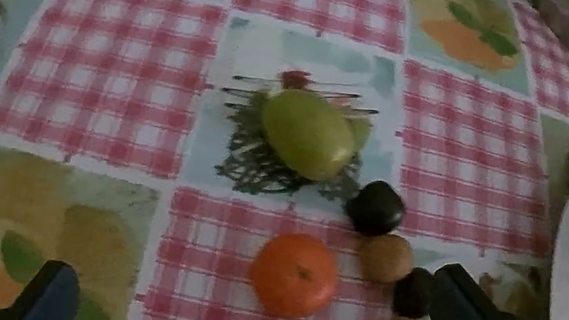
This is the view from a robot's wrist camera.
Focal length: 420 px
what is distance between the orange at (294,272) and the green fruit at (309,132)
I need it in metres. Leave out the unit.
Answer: 0.067
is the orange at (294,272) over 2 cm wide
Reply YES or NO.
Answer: YES
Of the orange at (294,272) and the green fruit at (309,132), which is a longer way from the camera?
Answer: green fruit
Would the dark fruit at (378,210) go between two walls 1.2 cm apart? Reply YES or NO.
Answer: NO
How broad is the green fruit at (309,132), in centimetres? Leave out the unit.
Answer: 5.0
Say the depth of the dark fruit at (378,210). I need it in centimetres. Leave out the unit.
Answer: 20.2
